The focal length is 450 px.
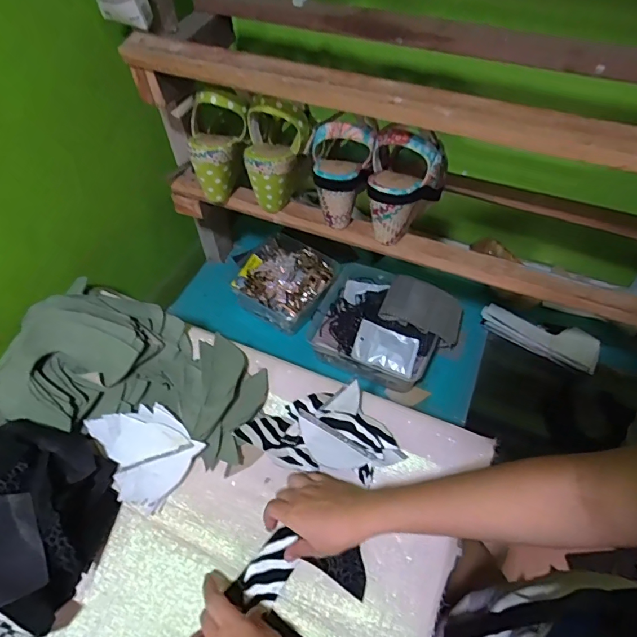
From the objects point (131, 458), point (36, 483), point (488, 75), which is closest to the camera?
point (36, 483)

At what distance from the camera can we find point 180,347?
0.62 metres

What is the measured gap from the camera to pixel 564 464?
1.177ft

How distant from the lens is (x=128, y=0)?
52.3 cm

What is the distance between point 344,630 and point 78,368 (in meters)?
0.44

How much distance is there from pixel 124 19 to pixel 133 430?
0.50 meters

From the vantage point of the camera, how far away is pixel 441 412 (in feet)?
2.36

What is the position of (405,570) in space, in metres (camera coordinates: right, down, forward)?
(0.093, 0.272, 0.488)

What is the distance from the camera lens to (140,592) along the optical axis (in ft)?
1.56

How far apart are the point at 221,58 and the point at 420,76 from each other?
0.38 m

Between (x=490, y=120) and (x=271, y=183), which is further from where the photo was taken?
(x=271, y=183)

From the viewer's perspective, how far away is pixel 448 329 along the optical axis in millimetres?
730

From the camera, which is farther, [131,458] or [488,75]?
[488,75]

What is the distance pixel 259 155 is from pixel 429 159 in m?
0.21

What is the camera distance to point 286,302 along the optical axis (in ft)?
2.57

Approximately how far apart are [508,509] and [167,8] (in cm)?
69.4

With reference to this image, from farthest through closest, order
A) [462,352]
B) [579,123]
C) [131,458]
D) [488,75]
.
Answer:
[462,352]
[488,75]
[131,458]
[579,123]

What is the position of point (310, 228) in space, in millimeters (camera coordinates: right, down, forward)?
(-12, -127, 638)

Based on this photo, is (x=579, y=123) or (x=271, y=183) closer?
(x=579, y=123)

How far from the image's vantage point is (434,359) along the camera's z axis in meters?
0.78

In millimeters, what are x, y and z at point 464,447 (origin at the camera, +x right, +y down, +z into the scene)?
(179, 157, 552)

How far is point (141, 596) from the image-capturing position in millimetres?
475

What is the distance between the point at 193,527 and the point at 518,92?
0.75 meters
